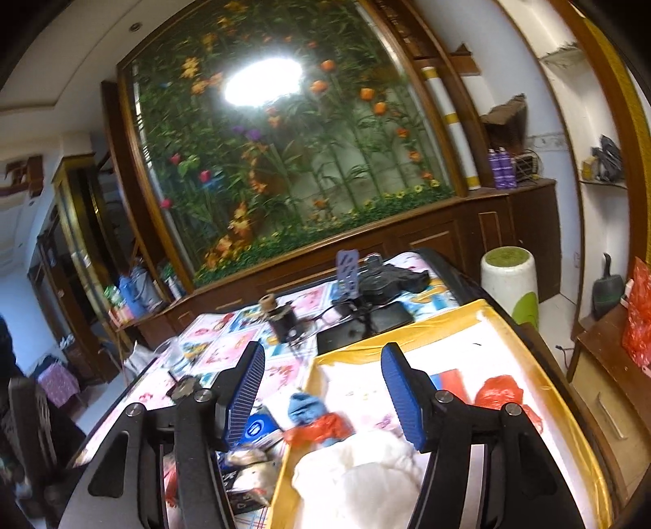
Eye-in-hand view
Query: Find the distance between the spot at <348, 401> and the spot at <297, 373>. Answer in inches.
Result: I get 6 inches.
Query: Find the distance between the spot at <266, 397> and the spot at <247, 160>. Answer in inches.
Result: I get 52 inches.
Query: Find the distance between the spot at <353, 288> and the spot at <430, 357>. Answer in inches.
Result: I get 7 inches.
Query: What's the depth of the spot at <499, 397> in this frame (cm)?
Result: Roughly 15 centimetres from the viewpoint.
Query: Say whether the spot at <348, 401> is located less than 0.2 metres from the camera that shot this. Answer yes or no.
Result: No.
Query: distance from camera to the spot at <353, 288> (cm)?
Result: 42 centimetres or so.
